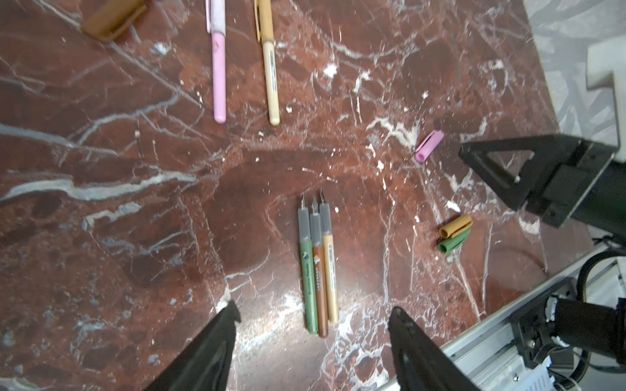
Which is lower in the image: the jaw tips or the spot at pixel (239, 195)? The jaw tips are lower in the image.
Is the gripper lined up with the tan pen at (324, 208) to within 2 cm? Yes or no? No.
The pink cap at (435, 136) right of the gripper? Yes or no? Yes.
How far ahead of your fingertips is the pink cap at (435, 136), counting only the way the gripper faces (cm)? Around 24.7 cm to go.
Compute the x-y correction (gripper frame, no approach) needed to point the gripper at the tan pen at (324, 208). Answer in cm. The gripper should go 1.6 cm to the right and 2.6 cm down.
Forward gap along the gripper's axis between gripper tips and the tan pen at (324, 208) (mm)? Approximately 136 mm.
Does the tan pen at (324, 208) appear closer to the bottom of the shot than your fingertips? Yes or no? No.
